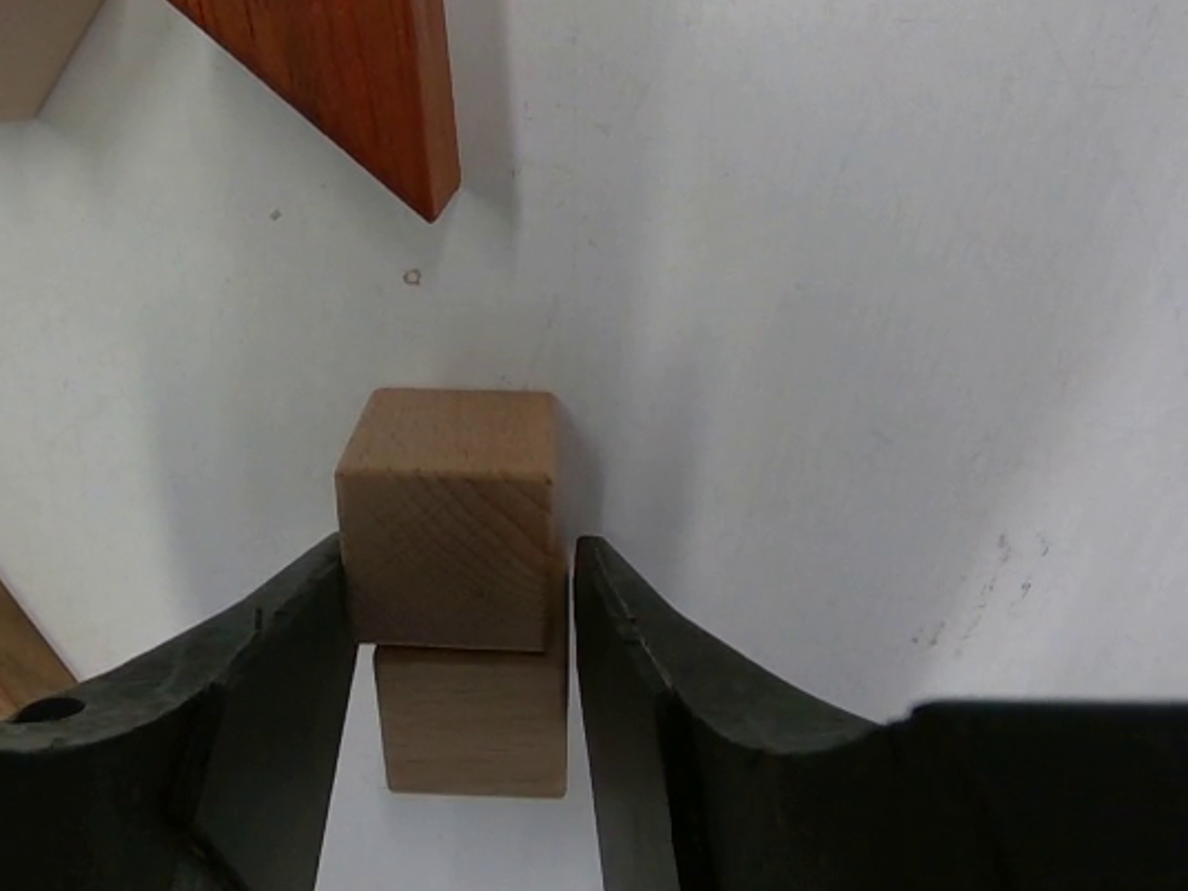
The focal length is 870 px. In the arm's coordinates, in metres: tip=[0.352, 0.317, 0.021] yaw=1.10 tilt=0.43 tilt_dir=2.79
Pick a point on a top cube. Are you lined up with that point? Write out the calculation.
Top cube: pixel (451, 517)
Where the gripper would land: (465, 553)
Gap right in the image ≈ 0.001 m
Gap up in the image ≈ 0.021 m
Image right, in the arm's axes = (cos(yaw), sin(yaw)) = (cos(1.10), sin(1.10)) = (0.454, 0.891)
Image up, in the arm's axes = (-sin(yaw), cos(yaw)) = (-0.891, 0.454)
Move = gap right * image right + gap up * image up = 0.001 * (0.454, 0.891) + 0.021 * (-0.891, 0.454) = (-0.018, 0.010) m
Goal = tip + move = (0.352, 0.317) + (-0.018, 0.010) = (0.334, 0.327) m
Distance to move = sqrt((-0.018)^2 + 0.010^2) = 0.021 m
Lined up (within 0.02 m)? 0.021 >= 0.02, so no
